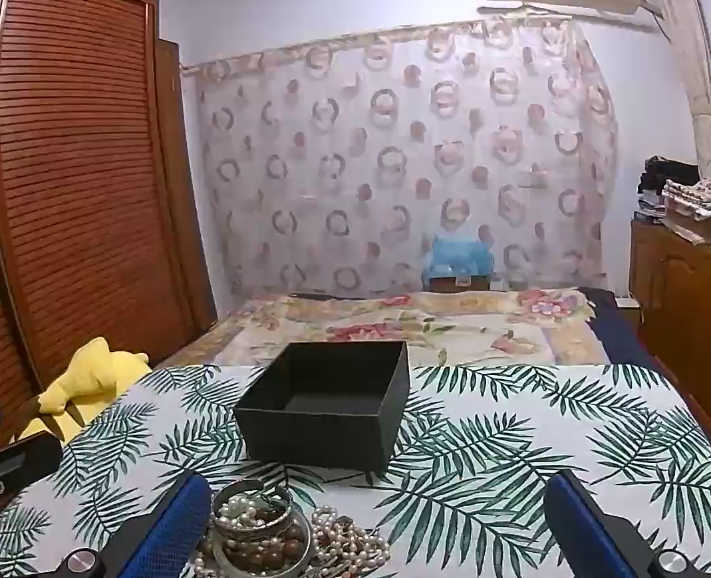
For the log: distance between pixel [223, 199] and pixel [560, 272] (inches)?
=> approx. 77.6 in
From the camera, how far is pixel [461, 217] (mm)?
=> approx. 2130 mm
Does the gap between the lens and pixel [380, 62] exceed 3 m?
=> nope
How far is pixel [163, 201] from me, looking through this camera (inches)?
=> approx. 54.0 in
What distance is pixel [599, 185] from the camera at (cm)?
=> approx. 184.4 cm
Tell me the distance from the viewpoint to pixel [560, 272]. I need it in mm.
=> approx. 2017 mm
